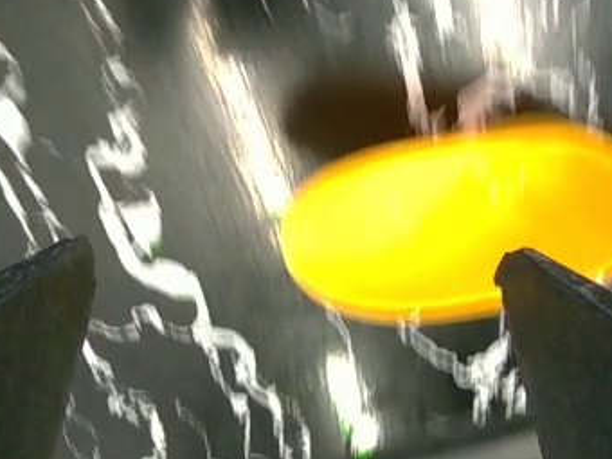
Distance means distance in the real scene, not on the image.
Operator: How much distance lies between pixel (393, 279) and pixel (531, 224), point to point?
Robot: about 6.0 cm
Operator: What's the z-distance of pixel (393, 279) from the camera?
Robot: about 23.6 cm
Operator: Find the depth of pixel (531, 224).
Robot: about 25.6 cm
